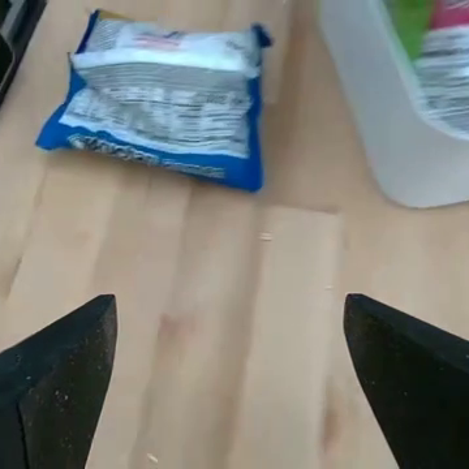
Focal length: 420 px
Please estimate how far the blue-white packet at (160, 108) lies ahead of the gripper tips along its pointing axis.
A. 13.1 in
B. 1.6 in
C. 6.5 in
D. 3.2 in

C.

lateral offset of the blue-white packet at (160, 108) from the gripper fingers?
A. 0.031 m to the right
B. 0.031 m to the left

B.

